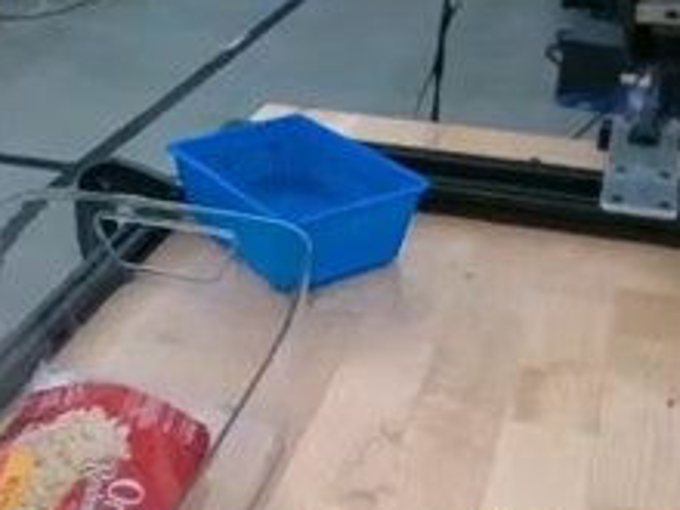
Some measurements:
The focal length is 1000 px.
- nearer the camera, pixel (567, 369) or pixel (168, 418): pixel (168, 418)
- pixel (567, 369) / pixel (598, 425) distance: 5.2 cm
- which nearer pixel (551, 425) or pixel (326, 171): pixel (551, 425)
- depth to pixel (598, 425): 51.9 cm
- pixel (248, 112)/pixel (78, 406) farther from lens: pixel (248, 112)
